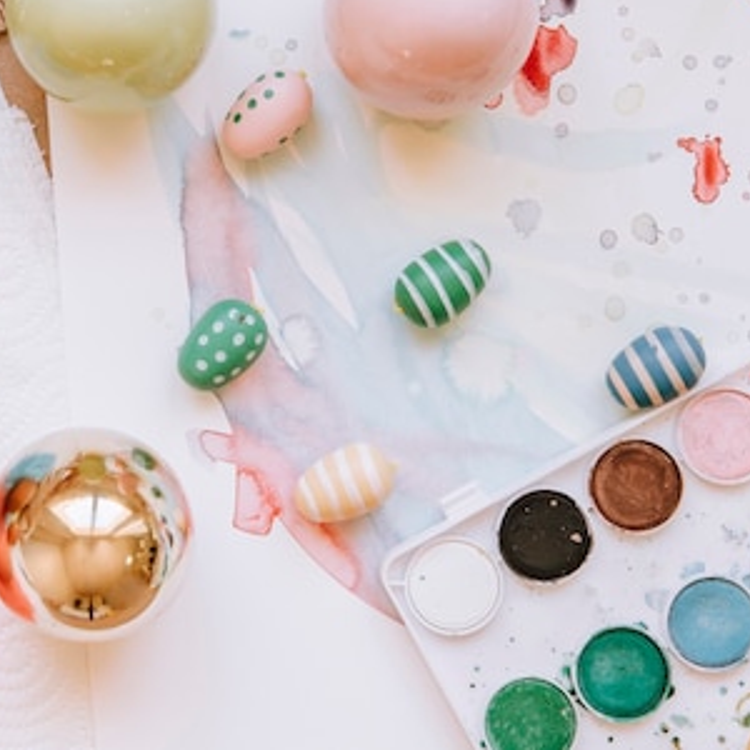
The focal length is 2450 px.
How far from the camera would you say the mint green ball at <108, 6> is?
[A] 70.2 cm
[B] 143.8 cm
-> [A]
Distance, the mint green ball at <108, 6> to the pink ball at <431, 13>?
[A] 1.5 cm
[B] 2.8 cm
[C] 9.2 cm
[D] 5.1 cm
-> [C]
